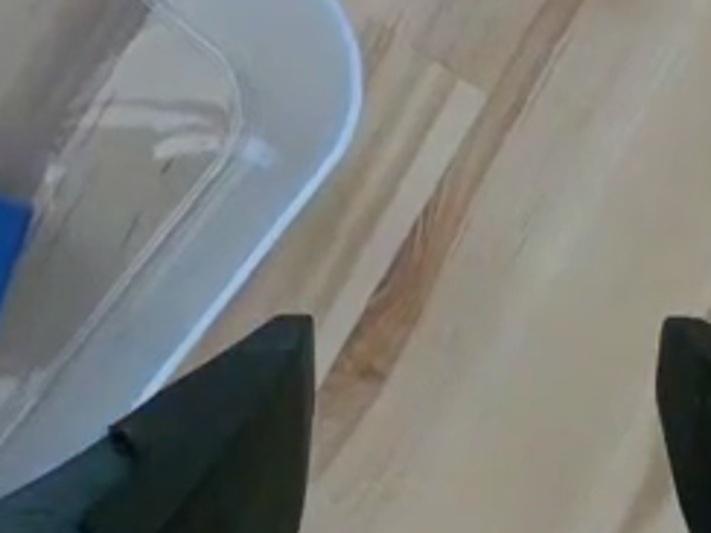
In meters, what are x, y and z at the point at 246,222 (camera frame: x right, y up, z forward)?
(-0.028, 0.012, 0.251)

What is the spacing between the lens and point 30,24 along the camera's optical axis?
234 millimetres

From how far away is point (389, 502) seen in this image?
269mm

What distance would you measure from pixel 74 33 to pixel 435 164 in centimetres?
10.0

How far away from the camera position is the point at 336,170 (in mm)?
255

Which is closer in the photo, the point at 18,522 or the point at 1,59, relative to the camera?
the point at 18,522

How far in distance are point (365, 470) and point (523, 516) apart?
51 mm

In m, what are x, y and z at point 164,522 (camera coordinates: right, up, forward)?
(-0.012, -0.016, 0.063)

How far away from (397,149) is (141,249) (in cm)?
7.3

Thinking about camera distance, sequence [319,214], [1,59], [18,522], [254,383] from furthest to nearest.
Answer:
[319,214] > [1,59] > [254,383] > [18,522]

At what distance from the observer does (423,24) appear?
0.840 ft

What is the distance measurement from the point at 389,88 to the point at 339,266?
5.0 cm

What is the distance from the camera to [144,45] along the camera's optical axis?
0.241m

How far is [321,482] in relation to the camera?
26.4 cm

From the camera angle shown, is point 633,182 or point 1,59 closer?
point 1,59

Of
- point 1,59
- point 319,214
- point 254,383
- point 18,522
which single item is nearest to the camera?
point 18,522

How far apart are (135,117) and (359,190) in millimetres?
62

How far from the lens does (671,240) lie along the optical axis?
0.280 m

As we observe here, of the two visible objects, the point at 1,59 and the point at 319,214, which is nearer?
the point at 1,59

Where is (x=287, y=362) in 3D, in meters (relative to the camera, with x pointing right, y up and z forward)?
(-0.006, -0.009, 0.091)

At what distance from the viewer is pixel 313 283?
25.7 centimetres

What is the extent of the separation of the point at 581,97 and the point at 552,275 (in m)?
0.052

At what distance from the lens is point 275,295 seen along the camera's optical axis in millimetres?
255
